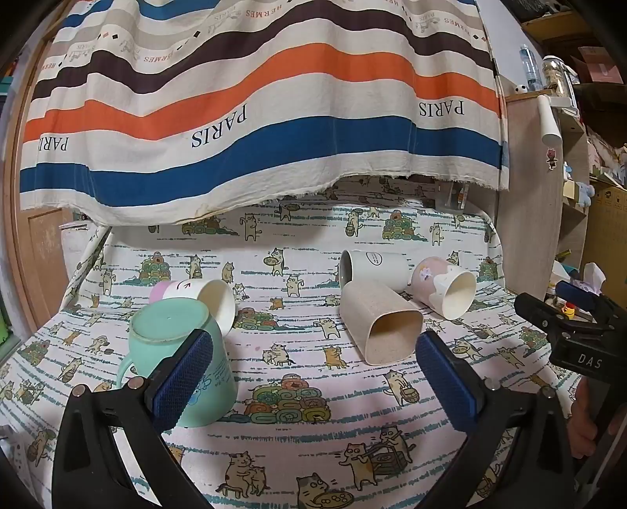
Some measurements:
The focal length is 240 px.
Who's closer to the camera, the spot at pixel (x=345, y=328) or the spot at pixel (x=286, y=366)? the spot at pixel (x=286, y=366)
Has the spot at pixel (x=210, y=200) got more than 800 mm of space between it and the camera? nope
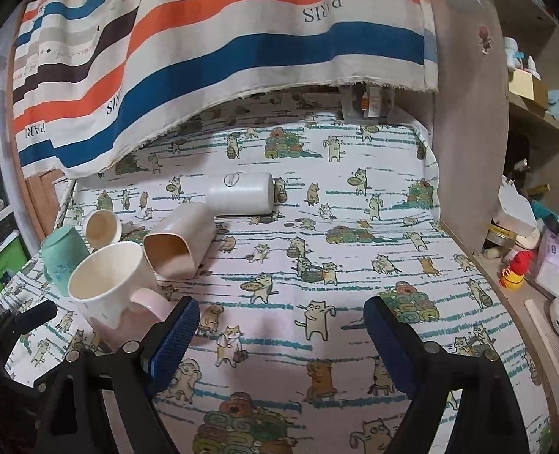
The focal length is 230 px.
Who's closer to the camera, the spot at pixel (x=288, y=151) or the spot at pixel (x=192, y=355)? the spot at pixel (x=192, y=355)
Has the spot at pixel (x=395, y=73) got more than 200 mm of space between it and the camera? yep
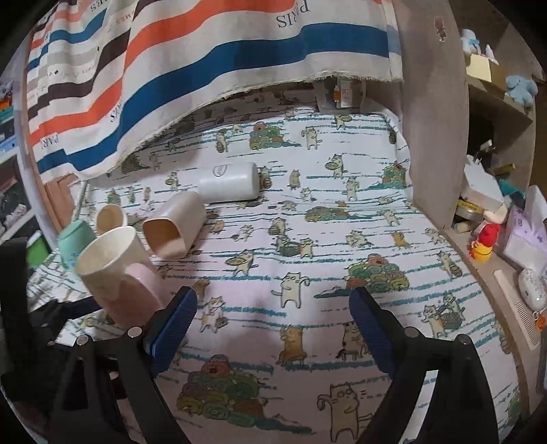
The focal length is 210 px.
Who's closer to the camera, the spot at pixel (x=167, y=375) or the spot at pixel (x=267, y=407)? the spot at pixel (x=267, y=407)
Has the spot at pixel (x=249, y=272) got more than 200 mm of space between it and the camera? yep
